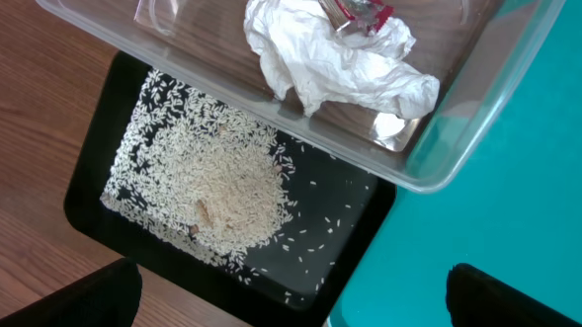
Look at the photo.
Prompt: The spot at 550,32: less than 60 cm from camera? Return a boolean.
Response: True

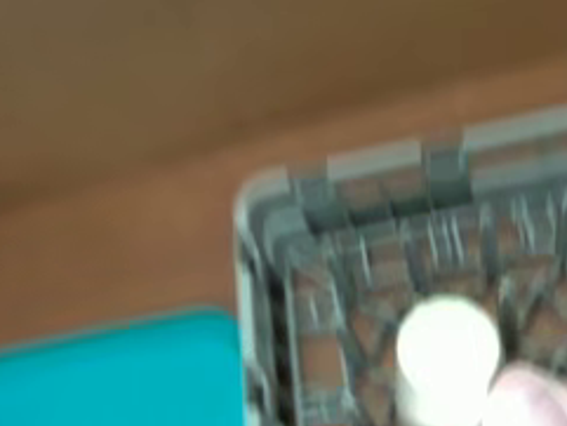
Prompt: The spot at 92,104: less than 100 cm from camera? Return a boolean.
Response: True

